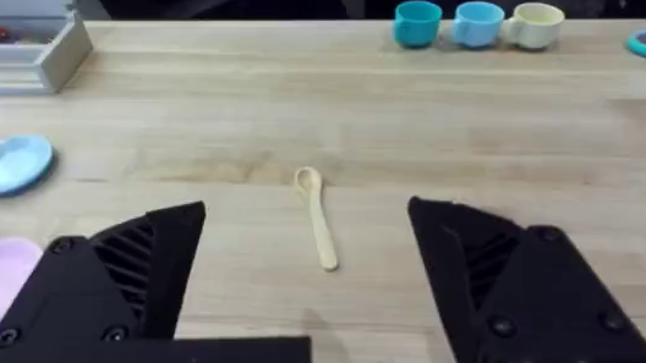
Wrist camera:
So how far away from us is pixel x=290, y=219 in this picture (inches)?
About 15.1 inches.
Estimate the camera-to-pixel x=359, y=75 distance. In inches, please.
Roughly 20.9 inches from the viewpoint.
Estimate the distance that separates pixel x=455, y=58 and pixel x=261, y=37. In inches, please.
Somewhere around 10.0 inches.
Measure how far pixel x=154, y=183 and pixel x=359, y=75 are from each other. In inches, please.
Close to 10.5 inches.
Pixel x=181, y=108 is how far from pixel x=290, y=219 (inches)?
8.1 inches
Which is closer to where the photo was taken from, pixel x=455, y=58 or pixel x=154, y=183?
Pixel x=154, y=183 is in front.
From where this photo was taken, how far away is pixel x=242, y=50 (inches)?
The depth is 22.6 inches.
